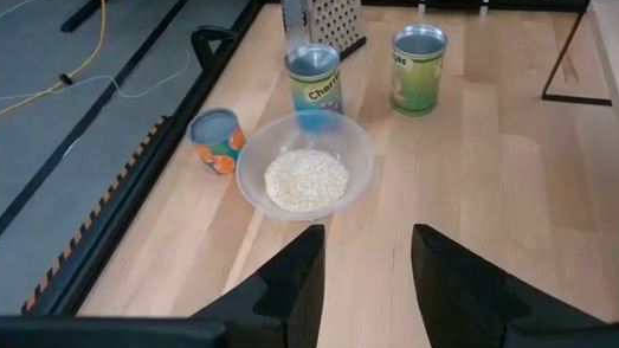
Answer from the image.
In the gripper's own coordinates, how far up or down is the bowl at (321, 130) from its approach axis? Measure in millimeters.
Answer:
61 millimeters down
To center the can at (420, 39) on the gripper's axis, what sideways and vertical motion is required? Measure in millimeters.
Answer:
101 millimeters right, 48 millimeters up
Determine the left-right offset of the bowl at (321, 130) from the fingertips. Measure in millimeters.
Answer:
25 millimeters left
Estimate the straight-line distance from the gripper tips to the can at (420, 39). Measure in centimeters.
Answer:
around 43.1 centimeters
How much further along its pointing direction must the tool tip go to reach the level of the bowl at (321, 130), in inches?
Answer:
around 14.9 inches
